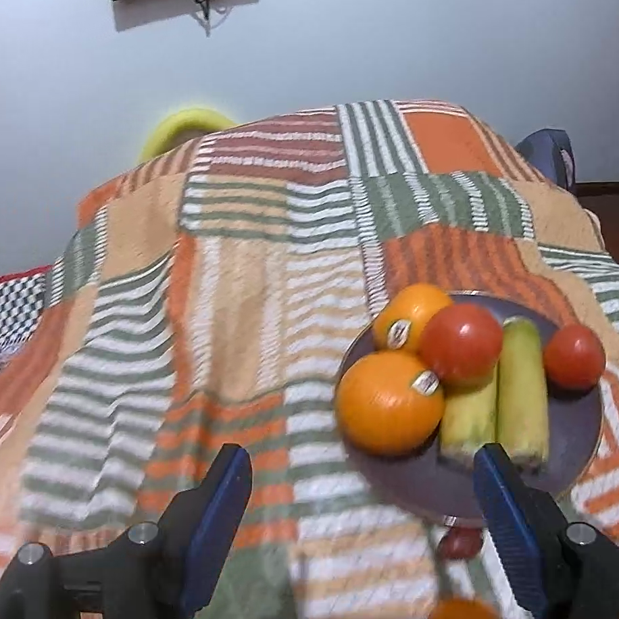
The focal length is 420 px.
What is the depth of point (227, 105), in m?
1.045
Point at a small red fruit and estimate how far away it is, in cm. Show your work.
Position in the image: (462, 336)
Opposite edges: (434, 372), (492, 314)
Span in pixels = sqrt((492 - 434)^2 + (372 - 314)^2) = 82 px
Real span: about 4.9 cm
Distance = focal length * real span / span in pixels = 420 * 4.9 / 82 = 25.1 cm
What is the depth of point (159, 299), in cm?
35.9
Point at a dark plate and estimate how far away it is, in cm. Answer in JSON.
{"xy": [421, 482], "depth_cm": 25.1}
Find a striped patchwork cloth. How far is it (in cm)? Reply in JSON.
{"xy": [214, 284], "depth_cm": 36.2}
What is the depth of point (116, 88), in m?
0.868
